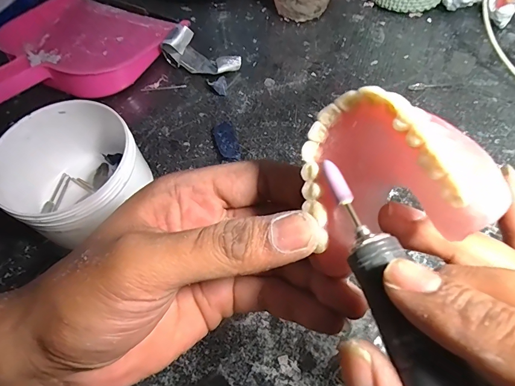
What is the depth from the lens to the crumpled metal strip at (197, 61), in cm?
34.0
